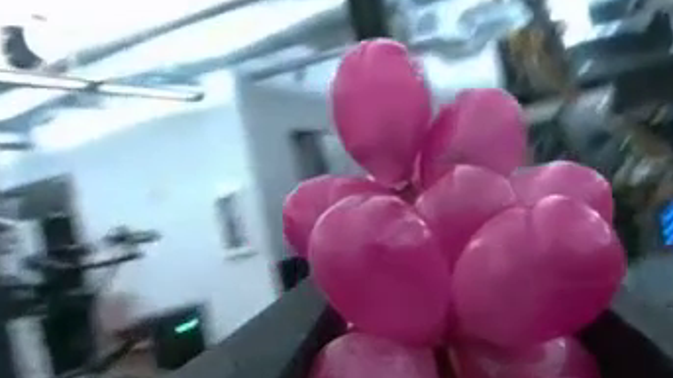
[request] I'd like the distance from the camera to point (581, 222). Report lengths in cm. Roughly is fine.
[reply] Roughly 8 cm.
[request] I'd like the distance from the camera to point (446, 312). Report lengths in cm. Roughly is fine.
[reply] Roughly 8 cm.
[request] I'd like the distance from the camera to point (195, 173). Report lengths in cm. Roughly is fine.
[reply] Roughly 533 cm.
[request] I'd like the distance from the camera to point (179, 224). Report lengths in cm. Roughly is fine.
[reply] Roughly 527 cm.
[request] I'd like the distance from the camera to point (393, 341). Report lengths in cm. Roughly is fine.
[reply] Roughly 8 cm.
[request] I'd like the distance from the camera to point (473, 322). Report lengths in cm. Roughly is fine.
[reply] Roughly 8 cm.
